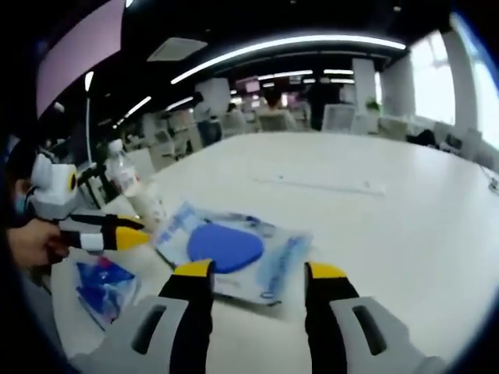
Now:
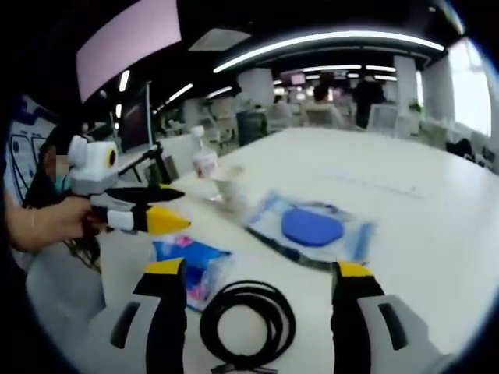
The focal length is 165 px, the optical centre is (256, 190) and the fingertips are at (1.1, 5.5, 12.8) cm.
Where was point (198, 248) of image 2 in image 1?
[114, 270]
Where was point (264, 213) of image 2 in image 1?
[176, 232]
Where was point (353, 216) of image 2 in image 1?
[277, 229]
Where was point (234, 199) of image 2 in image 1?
[147, 216]
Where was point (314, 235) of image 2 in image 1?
[226, 257]
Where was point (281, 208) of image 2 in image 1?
[192, 224]
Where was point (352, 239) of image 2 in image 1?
[270, 262]
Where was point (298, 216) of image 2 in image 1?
[209, 233]
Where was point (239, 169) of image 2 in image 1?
[151, 183]
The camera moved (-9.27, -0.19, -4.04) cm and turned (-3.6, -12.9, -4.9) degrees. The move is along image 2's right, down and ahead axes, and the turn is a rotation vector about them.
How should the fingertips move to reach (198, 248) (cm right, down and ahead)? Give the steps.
Same point in image 1: (114, 270)
Lens distortion: too large to triangulate
Depth ~ 25.6 cm
Right of the camera ~ -9.9 cm
Down from the camera ~ 9.9 cm
From the fingertips = (right, down, depth) - fingertips = (-9.9, 9.9, 25.6) - (1.1, 5.5, 12.8) = (-11.0, 4.4, 12.8) cm
Between the fingers? no
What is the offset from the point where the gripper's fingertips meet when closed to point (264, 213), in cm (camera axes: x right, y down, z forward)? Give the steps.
Same point in image 1: (176, 232)
Lens distortion: too large to triangulate
Depth ~ 30.1 cm
Right of the camera ~ 1.5 cm
Down from the camera ~ 4.4 cm
From the fingertips = (right, down, depth) - fingertips = (1.5, 4.4, 30.1) - (1.1, 5.5, 12.8) = (0.4, -1.1, 17.3) cm
Between the fingers? no
